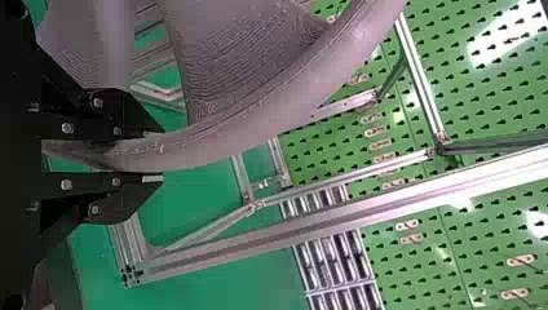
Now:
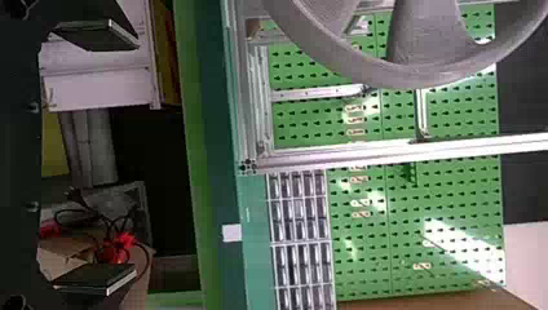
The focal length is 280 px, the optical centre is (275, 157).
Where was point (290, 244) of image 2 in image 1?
[327, 291]
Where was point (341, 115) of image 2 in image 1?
[359, 130]
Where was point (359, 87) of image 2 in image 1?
[369, 93]
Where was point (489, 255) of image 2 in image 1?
out of view
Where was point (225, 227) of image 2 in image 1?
out of view
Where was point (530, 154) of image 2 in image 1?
out of view
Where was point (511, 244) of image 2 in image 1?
out of view
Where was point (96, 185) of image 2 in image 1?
hidden
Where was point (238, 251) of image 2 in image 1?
out of view
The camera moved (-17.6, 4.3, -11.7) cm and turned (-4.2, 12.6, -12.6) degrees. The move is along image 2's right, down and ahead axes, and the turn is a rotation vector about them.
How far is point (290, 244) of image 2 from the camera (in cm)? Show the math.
Match in image 1: (327, 291)
Lens distortion: small
With the camera's turn undone = (327, 291) rotated by (4.2, -12.6, 12.6) degrees = (238, 267)
Disparity in x = 238 - 290 = -52 px
Pixels from centre = 238 - 275 = -37 px
Depth = (focal length * move right - pixels from centre * move ahead) / disparity = (280 * (-17.6) - (-37) * (-11.7)) / (-52) = (-4928 - 432.9) / (-52) = -5360.9 / (-52) = 103.1 cm
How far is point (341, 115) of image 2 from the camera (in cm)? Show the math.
Match in image 1: (359, 130)
Lens distortion: small
With the camera's turn undone = (359, 130) rotated by (4.2, -12.6, 12.6) degrees = (302, 123)
Disparity in x = 302 - 341 = -39 px
Pixels from centre = 302 - 275 = 27 px
Depth = (focal length * move right - pixels from centre * move ahead) / disparity = (280 * (-17.6) - 27 * (-11.7)) / (-39) = (-4928 - (-315.9)) / (-39) = -4612.1 / (-39) = 118.3 cm
